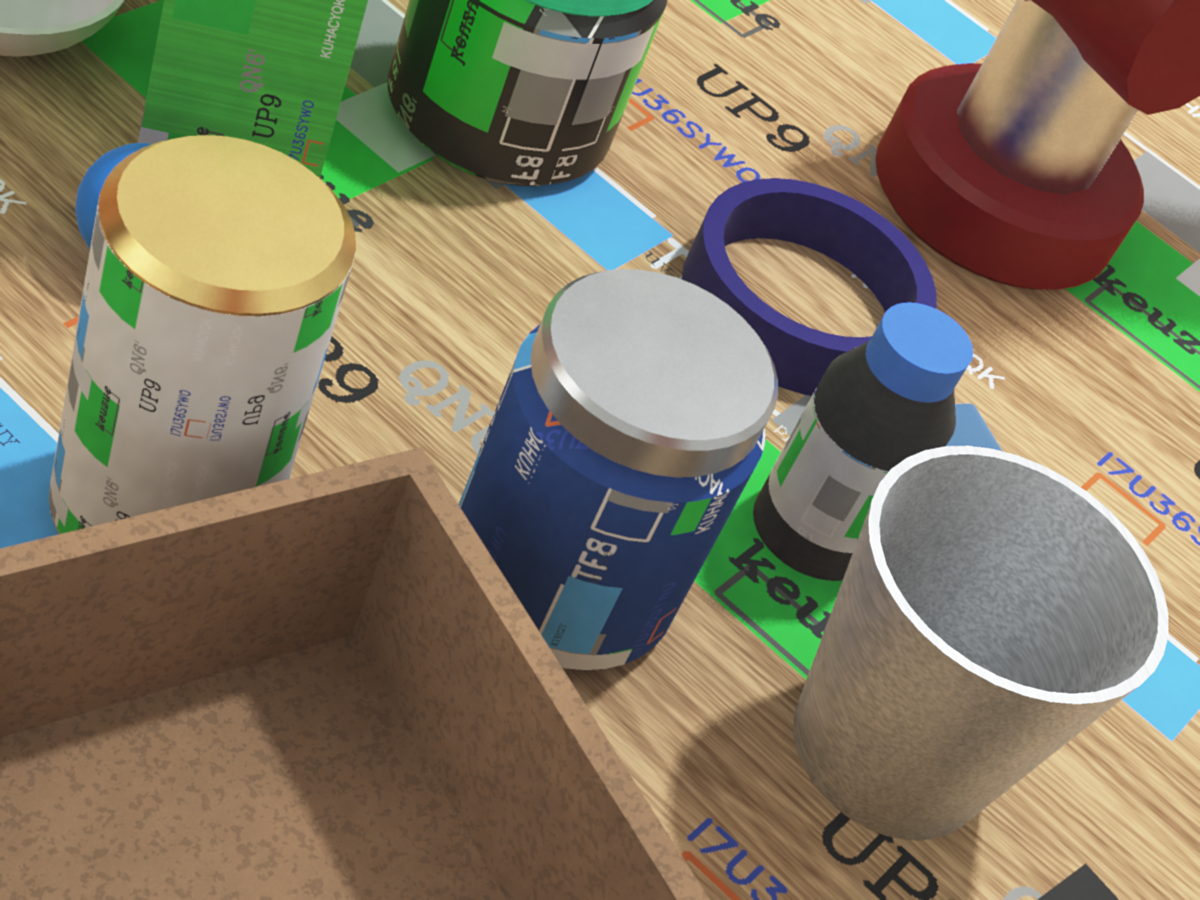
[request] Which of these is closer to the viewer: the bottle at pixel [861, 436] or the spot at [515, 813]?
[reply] spot at [515, 813]
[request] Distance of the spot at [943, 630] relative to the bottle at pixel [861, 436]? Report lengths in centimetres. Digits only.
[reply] 6.7
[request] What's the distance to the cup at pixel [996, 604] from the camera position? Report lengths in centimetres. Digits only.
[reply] 61.8
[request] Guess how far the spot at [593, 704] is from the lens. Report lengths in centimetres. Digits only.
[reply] 60.2
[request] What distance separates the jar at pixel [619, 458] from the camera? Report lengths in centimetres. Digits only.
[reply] 54.1
